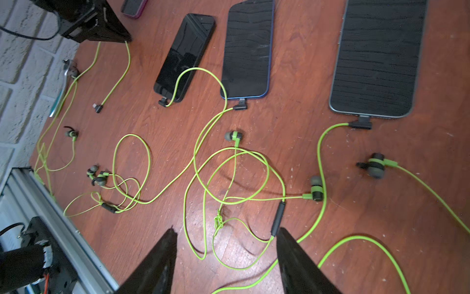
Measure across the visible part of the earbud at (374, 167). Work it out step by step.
Real size ≈ 2.4 cm
Edge pixels: (369, 175), (383, 155)
Apparent size = √((383 - 369)² + (175 - 155)²) = 24 px
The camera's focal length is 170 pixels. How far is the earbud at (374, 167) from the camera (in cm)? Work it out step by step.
Depth = focal length · real size / apparent size = 170 · 2.4 / 24 = 17.0 cm
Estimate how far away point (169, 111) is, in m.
0.28
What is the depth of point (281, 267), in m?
0.09
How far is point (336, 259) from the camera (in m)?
0.16
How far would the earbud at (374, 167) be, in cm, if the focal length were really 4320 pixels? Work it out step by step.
Depth = focal length · real size / apparent size = 4320 · 2.4 / 24 = 432.0 cm
